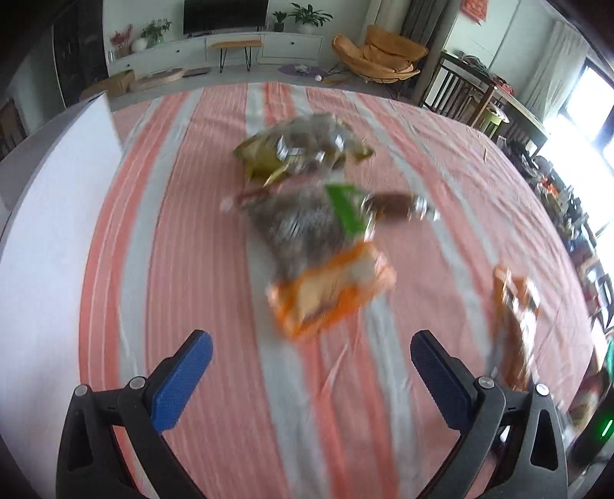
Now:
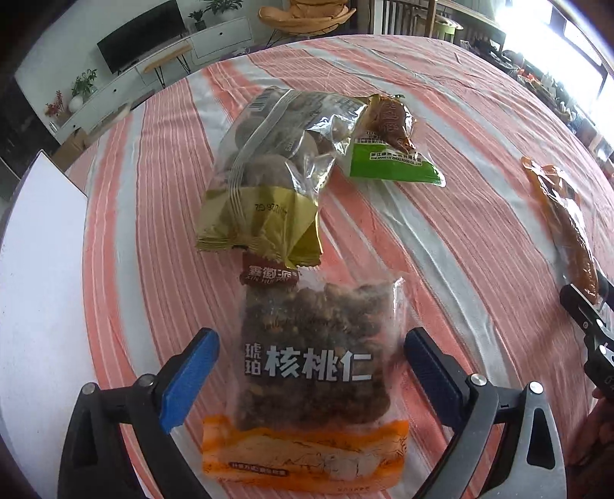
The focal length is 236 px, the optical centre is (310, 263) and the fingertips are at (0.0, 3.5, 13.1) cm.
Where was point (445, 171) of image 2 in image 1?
[419, 259]
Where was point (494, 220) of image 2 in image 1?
[444, 310]
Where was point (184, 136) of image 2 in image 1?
[226, 145]
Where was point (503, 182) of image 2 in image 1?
[467, 282]
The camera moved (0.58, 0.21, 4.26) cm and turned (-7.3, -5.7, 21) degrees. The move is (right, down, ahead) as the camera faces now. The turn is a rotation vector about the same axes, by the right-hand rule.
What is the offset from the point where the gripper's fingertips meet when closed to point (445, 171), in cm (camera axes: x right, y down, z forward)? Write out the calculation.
In image 1: (419, 259)
Lens distortion: too large to triangulate
Depth ≈ 15.5 cm
Right of the camera ≈ 10.7 cm
Down from the camera ≈ -7.3 cm
Offset = (right, down, depth) - fingertips = (10.7, -7.3, 15.5) - (0.0, 3.5, 13.1) = (10.7, -10.8, 2.4) cm
Between the fingers? no
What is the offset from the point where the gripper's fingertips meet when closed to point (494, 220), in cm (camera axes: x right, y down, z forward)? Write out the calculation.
In image 1: (444, 310)
Lens distortion: too large to triangulate
Depth ≈ 13.6 cm
Right of the camera ≈ 13.9 cm
Down from the camera ≈ -3.3 cm
Offset = (right, down, depth) - fingertips = (13.9, -3.3, 13.6) - (0.0, 3.5, 13.1) = (13.9, -6.8, 0.5) cm
Between the fingers? no
